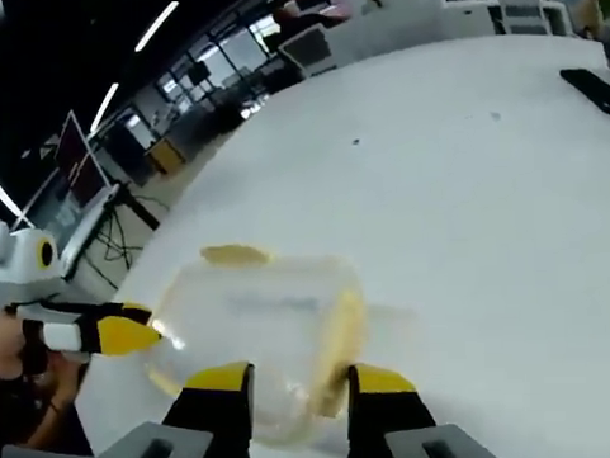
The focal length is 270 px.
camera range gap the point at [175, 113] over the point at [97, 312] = 170.5 inches
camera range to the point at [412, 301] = 7.3 inches
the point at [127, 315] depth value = 8.0 inches
